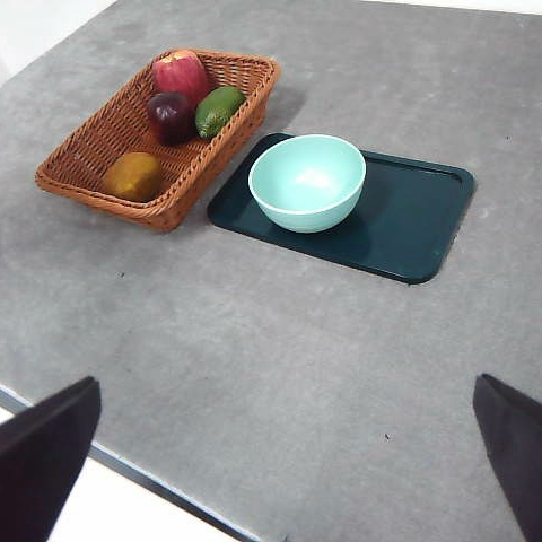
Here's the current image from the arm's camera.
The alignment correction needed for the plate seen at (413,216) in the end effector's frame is 13.3 centimetres to the right and 6.9 centimetres down.
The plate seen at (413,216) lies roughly 44.1 centimetres from the fingertips.
